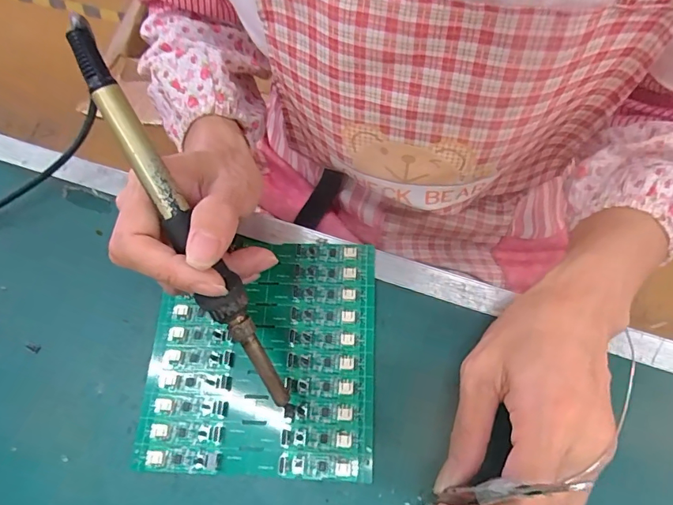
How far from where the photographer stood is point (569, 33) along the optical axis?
21.5 cm

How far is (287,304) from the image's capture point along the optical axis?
11.06 inches

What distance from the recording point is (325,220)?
1.438 feet

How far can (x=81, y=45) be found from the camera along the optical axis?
18.9 centimetres

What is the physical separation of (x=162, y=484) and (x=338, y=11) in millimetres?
275

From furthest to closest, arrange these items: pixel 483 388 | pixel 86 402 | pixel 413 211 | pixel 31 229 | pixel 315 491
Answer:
pixel 413 211 → pixel 31 229 → pixel 86 402 → pixel 315 491 → pixel 483 388

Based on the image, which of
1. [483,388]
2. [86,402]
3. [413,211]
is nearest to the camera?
[483,388]

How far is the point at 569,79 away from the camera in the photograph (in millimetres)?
242

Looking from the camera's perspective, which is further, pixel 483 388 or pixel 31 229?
pixel 31 229

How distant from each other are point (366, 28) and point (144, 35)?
7.94 inches

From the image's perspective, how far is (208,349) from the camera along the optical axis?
273mm

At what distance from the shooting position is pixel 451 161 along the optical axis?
0.29m

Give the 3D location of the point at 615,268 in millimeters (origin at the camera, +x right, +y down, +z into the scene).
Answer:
(150, 9, 241)

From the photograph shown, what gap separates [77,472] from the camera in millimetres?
253

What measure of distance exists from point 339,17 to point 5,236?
269 mm

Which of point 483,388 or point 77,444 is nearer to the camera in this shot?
point 483,388

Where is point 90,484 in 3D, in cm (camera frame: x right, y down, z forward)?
(-13.7, 12.9, 25.0)

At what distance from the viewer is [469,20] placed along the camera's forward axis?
0.729 ft

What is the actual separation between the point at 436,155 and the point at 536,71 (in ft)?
0.26

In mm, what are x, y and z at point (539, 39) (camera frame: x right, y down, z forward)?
(99, -104, 219)

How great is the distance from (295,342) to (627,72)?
0.803ft

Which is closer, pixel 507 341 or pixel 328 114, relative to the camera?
pixel 507 341

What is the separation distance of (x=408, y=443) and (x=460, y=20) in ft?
0.74
